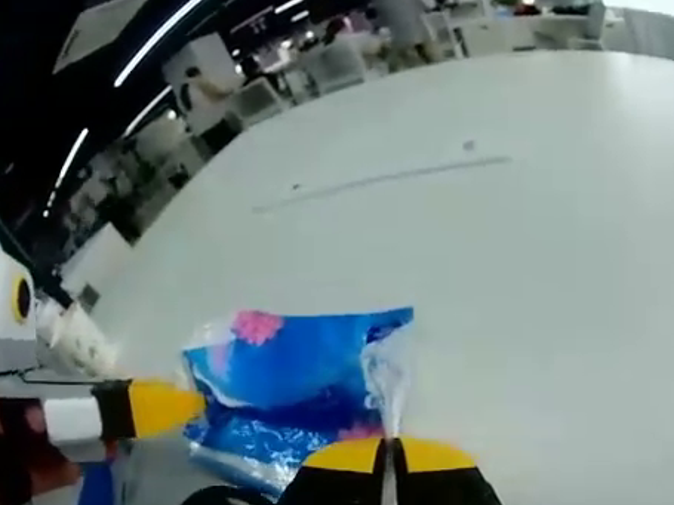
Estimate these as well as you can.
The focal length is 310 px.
Q: Find the depth of the spot at pixel (159, 193). Give it in centimeters.
A: 372.8 centimeters
Q: How far away from the viewer does the spot at pixel (541, 369) sit in centimeters?
A: 10.9 centimeters
Q: Which of the two, the spot at pixel (579, 378) or the spot at pixel (539, 301), is further from the camera?
A: the spot at pixel (539, 301)
Q: What's the as-the-crow-flies distance from the spot at pixel (541, 369) to the spot at pixel (159, 193) in centimeters?
A: 449.8 centimeters
Q: What depth does the camera see the spot at pixel (643, 225) at in centimeters?
A: 12.6 centimeters
Q: Report the point-to-point distance between the spot at pixel (579, 378) and the spot at pixel (606, 498). Give it in centimeters.
A: 5.7 centimeters
